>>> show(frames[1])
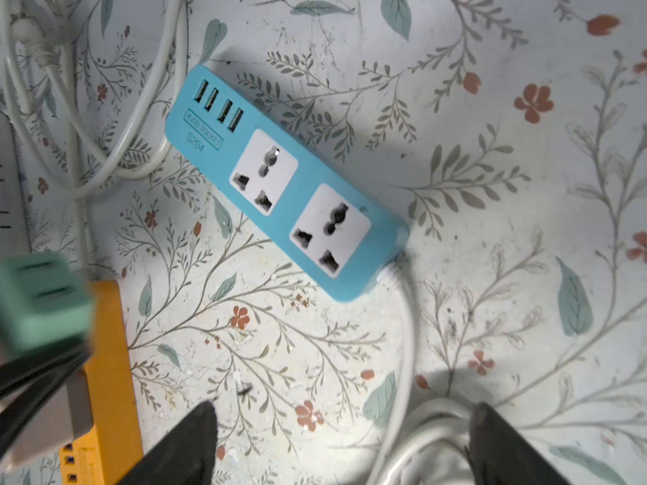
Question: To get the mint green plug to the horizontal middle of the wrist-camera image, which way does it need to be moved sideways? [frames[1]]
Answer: Right

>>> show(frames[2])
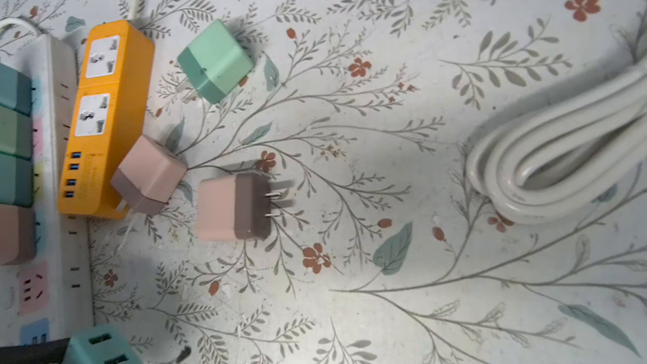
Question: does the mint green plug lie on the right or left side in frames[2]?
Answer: Left

